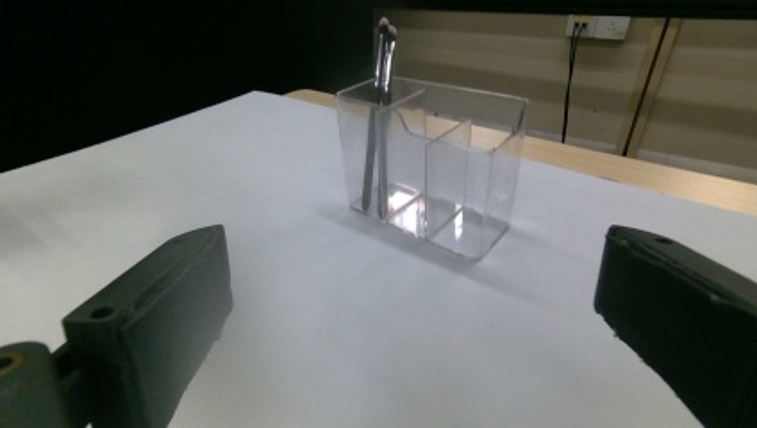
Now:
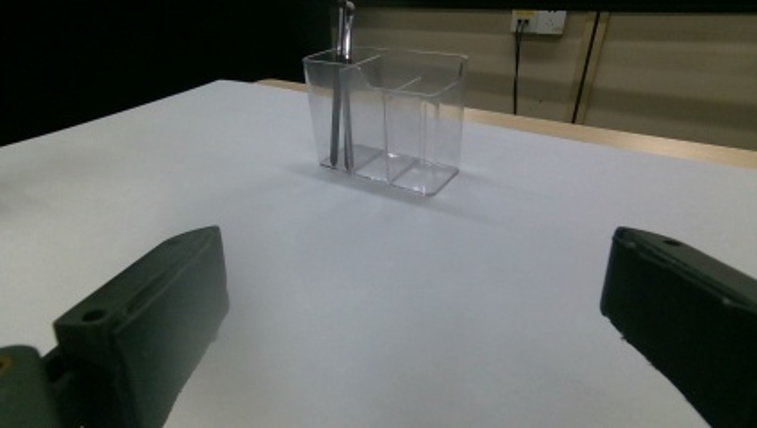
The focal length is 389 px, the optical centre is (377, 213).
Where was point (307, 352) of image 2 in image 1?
out of view
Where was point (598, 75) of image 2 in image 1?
[664, 85]
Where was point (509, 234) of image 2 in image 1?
[571, 326]
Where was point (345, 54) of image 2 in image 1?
[384, 85]
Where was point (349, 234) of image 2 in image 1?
[377, 308]
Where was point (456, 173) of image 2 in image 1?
[504, 233]
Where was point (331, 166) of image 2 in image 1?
[362, 211]
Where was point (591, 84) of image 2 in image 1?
[655, 95]
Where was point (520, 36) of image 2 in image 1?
[576, 41]
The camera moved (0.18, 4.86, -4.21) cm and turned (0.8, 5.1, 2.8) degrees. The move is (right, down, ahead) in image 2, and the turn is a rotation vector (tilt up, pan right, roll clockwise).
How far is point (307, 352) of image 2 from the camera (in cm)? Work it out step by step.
Same point in image 1: out of view, so can't triangulate
Depth by eye: about 20.3 cm
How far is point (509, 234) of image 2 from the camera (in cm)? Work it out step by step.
Same point in image 1: (571, 326)
Lens distortion: small
Corrected for the turn = (571, 326) rotated by (-0.8, -5.1, -2.8) degrees = (535, 319)
Disparity in y = 319 - 234 = 85 px
Pixels from centre = 319 - 213 = 106 px
Depth = (focal length * move down - pixels from centre * move ahead) / disparity = (389 * 4.86 - 106 * (-4.21)) / 85 = (1890.54 - (-446.26)) / 85 = 2336.8 / 85 = 27.5 cm
